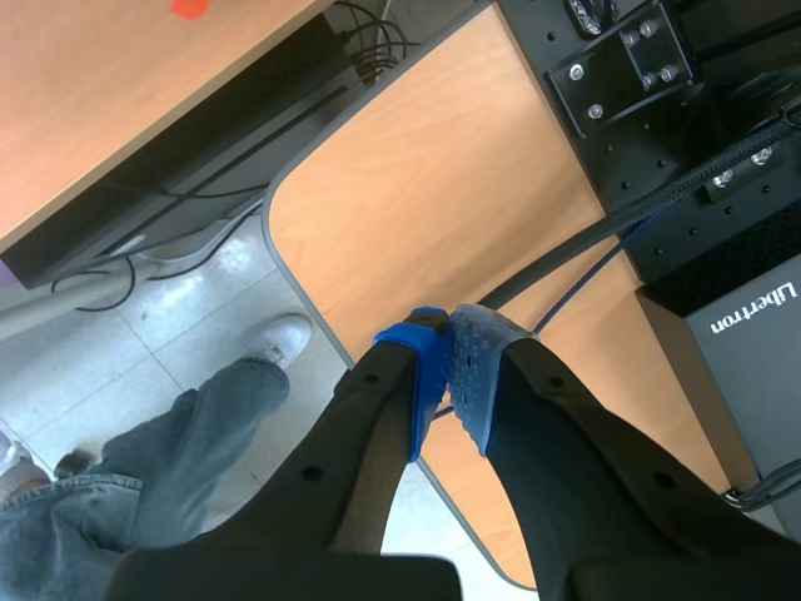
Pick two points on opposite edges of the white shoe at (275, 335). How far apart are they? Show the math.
Physical span ~ 13.4 cm
Edges: (254, 329), (306, 346)
Apparent span = sqrt((306 - 254)**2 + (346 - 329)**2) = 55 px
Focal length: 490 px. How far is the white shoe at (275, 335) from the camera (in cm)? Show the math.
Depth = focal length * physical span / apparent span = 490 * 13.4 / 55 = 119.4 cm
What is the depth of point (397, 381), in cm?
9.3
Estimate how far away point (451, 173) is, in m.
0.376
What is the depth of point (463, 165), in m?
0.374
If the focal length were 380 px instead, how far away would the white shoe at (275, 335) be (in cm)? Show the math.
Depth = focal length * physical span / apparent span = 380 * 13.4 / 55 = 92.6 cm
